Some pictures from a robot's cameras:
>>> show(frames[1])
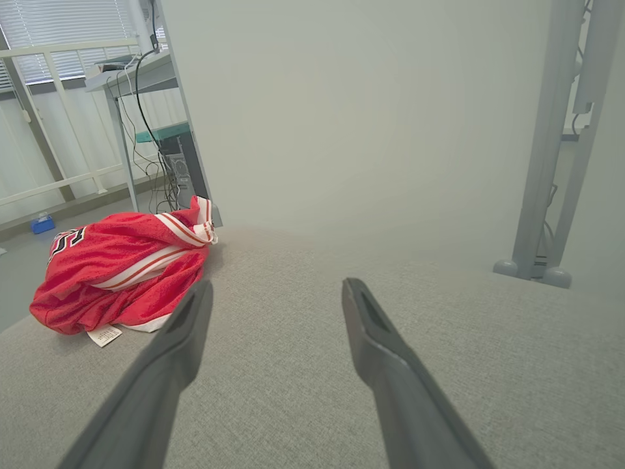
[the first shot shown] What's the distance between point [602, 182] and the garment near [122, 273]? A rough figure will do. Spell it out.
sixty-five centimetres
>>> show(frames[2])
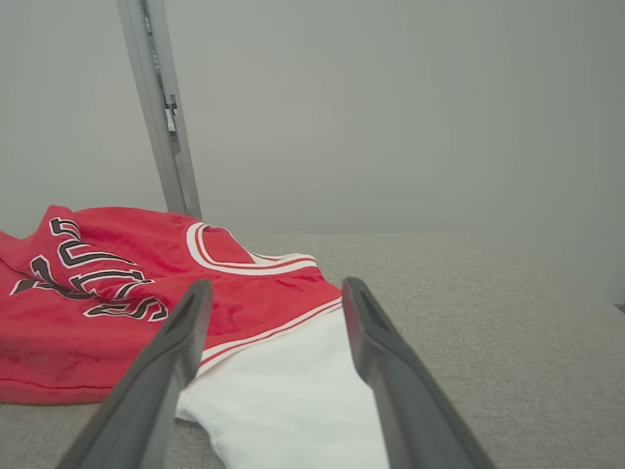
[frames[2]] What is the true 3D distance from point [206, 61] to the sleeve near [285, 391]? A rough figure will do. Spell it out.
fifty-four centimetres
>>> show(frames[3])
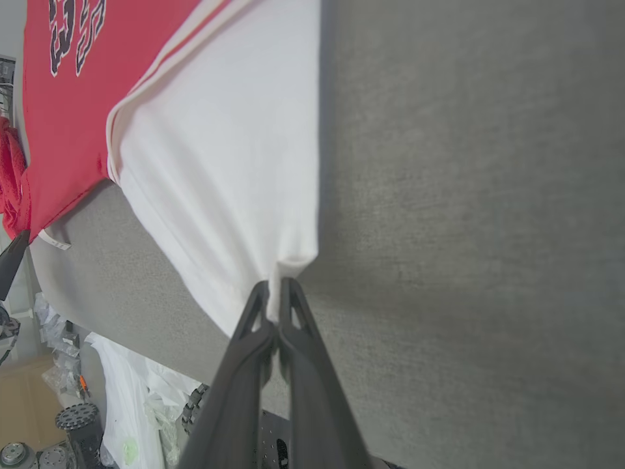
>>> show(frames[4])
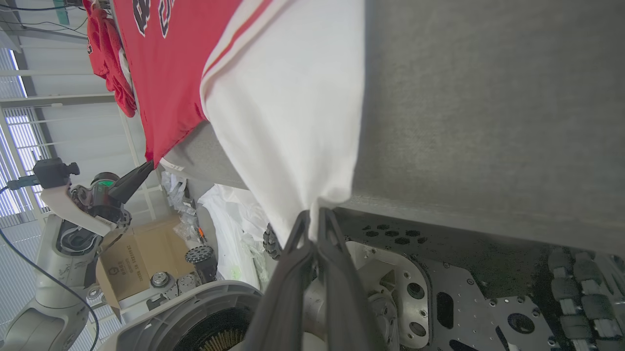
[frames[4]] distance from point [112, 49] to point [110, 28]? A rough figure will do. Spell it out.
four centimetres
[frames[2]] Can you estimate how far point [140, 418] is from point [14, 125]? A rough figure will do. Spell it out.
seventy-eight centimetres
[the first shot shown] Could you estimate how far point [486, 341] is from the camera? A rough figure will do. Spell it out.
twenty-seven centimetres
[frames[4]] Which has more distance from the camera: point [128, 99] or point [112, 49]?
point [128, 99]
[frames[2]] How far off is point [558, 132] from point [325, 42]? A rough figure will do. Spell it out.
forty-three centimetres
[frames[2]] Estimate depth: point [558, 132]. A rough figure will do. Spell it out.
fifty-nine centimetres
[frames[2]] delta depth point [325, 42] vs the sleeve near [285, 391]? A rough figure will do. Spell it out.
thirty-four centimetres
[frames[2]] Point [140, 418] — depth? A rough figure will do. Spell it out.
six centimetres
